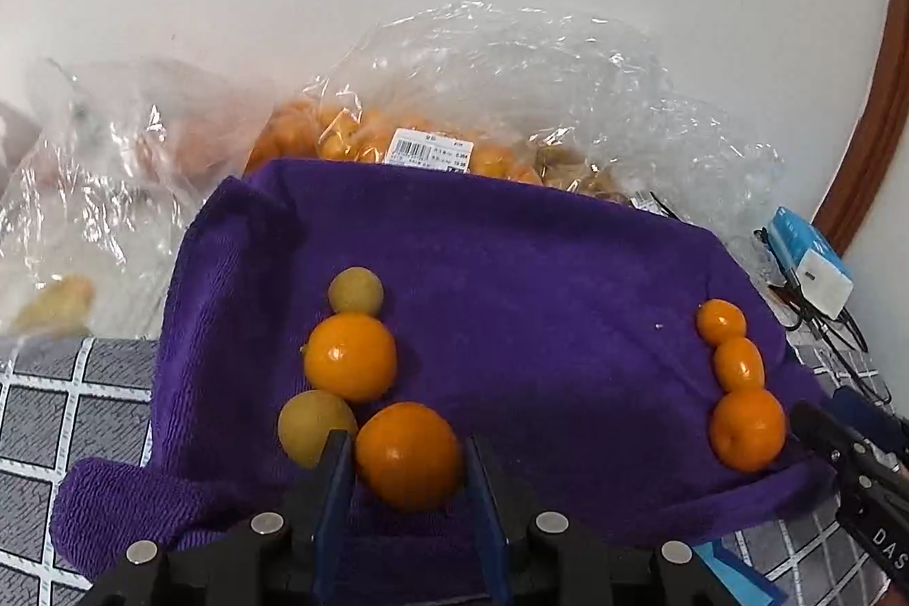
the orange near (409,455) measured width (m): 0.03
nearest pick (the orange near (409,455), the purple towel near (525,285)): orange
